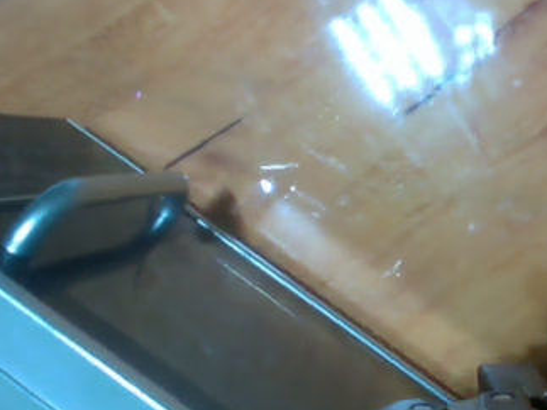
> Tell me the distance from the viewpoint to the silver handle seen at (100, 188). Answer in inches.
14.2 in
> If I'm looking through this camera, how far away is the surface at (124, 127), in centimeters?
56.2 cm
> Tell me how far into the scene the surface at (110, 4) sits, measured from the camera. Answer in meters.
0.558 m
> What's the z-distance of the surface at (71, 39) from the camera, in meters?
0.567 m
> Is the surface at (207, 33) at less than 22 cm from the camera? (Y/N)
N
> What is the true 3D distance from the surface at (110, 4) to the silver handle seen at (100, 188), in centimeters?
24.0 cm
